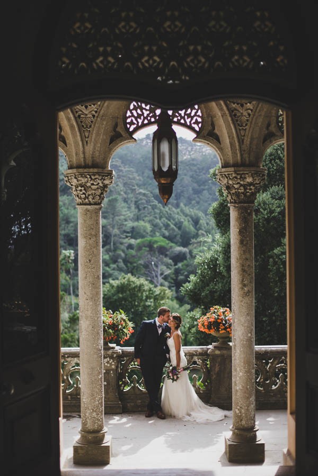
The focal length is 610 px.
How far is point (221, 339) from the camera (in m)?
8.703
